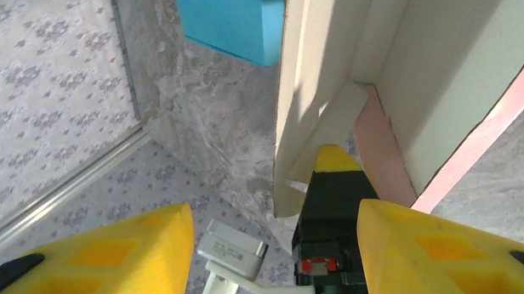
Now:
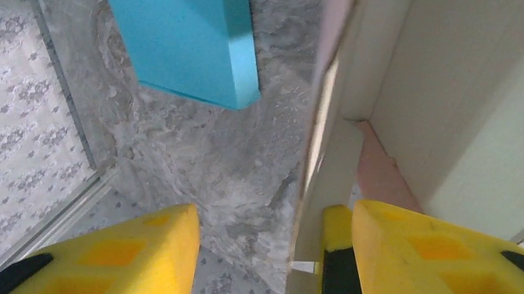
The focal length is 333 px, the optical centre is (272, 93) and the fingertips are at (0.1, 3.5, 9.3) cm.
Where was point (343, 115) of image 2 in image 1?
[352, 79]
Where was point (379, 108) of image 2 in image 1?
[385, 73]
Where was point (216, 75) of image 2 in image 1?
[248, 33]
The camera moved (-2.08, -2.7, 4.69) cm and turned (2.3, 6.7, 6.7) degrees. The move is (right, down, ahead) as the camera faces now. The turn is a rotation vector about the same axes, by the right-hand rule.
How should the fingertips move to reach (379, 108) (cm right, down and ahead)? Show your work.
Same point in image 1: (385, 73)
Lens distortion: small
Without the rotation = (385, 73) rotated by (-2.3, -6.7, -6.7) degrees = (341, 76)
Disparity in x = 341 - 379 = -38 px
Pixels from centre = 341 - 272 = 69 px
Depth = (focal length · move right - pixels from centre · move ahead) / disparity = (333 · (-2.08) - 69 · 4.69) / (-38) = (-692.64 - 323.61) / (-38) = -1016.25 / (-38) = 26.7 cm
Right of the camera = (x - centre x) · depth / focal length = (379 - 272) · 26.7 / 333 = 8.6 cm
Down from the camera = (y - centre y) · depth / focal length = (108 - 93) · 26.7 / 333 = 1.2 cm
From the fingertips = (right, down, depth) - fingertips = (8.6, 1.2, 26.7) - (0.1, 3.5, 9.3) = (8.5, -2.3, 17.4) cm
If I closed now, would that point be between the fingertips? no
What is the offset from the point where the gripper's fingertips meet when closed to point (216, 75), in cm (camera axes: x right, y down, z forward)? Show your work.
Same point in image 1: (248, 33)
Lens distortion: small
Without the rotation = (248, 33) rotated by (-2.3, -6.7, -6.7) degrees = (203, 51)
Disparity in y = 51 - 75 = -24 px
Pixels from centre = 51 - 93 = -42 px
Depth = (focal length · move down - pixels from centre · move ahead) / disparity = (333 · (-2.7) - (-42) · 4.69) / (-24) = (-899.1 - (-196.98)) / (-24) = -702.12 / (-24) = 29.3 cm
Right of the camera = (x - centre x) · depth / focal length = (216 - 272) · 29.3 / 333 = -4.9 cm
Down from the camera = (y - centre y) · depth / focal length = (75 - 93) · 29.3 / 333 = -1.6 cm
From the fingertips = (right, down, depth) - fingertips = (-4.9, -1.6, 29.3) - (0.1, 3.5, 9.3) = (-5.0, -5.1, 20.0) cm
If I closed now, would that point be between the fingertips? no
